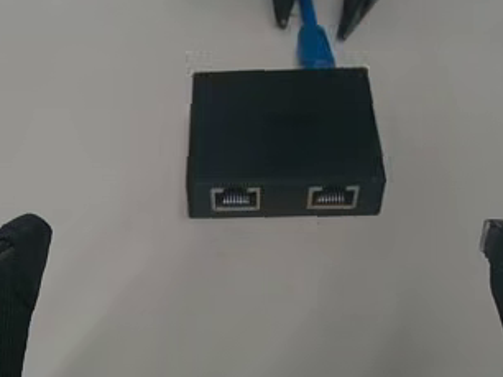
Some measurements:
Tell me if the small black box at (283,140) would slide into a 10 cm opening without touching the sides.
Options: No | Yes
Yes
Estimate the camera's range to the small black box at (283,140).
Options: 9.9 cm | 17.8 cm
17.8 cm
